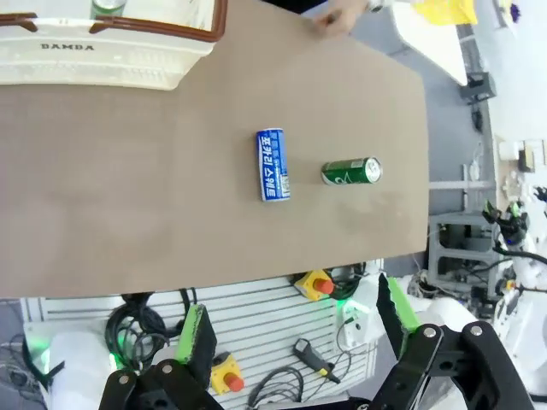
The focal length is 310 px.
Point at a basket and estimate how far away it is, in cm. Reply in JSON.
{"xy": [103, 50], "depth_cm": 31.3}
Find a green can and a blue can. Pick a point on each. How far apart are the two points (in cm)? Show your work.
Green can: at (360, 170), depth ≈ 58.2 cm
Blue can: at (270, 140), depth ≈ 55.2 cm
Gap in the image plane ≈ 18.0 cm
Depth gap = 58.2 − 55.2 = 3.0 cm
Distance = √(gap in the image plane² + depth gap²) = √(18.0² + 3.0²) = 18.2 cm
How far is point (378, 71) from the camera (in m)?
0.79
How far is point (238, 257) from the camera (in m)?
0.58
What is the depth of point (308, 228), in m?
0.67
